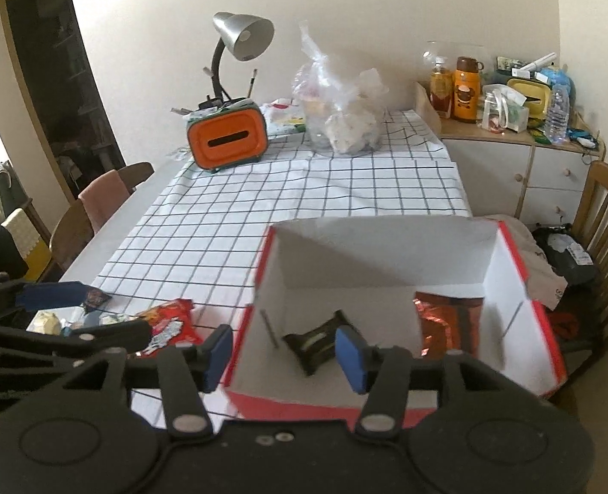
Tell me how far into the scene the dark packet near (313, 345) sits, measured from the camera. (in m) Its depth is about 0.332 m.
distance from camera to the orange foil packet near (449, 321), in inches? Somewhere near 11.8 in.
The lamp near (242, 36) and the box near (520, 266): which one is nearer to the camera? The box sits closer.
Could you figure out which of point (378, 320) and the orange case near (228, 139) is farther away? The more distant is the orange case near (228, 139).
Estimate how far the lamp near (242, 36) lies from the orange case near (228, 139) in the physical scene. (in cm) Close to 28.4 cm.
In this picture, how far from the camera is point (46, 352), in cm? Roughly 9.4 cm.
